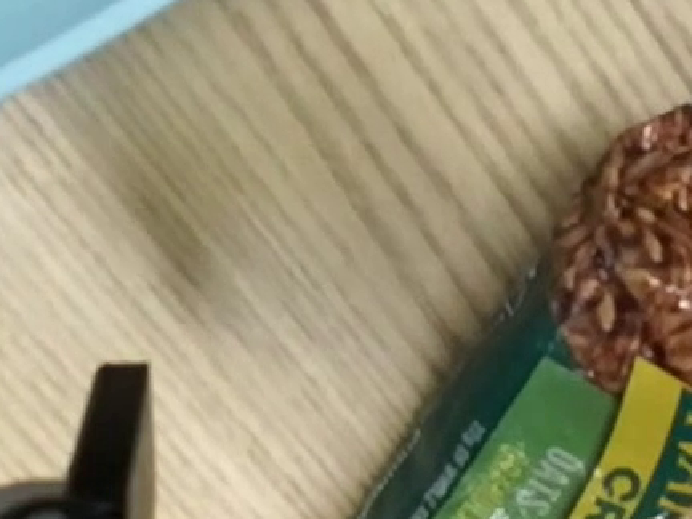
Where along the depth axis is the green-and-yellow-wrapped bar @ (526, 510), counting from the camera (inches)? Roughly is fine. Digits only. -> 7
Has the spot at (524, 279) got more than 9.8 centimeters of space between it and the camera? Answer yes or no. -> Yes.
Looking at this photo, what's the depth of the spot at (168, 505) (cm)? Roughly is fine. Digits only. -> 20
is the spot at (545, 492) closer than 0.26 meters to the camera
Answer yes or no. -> Yes.
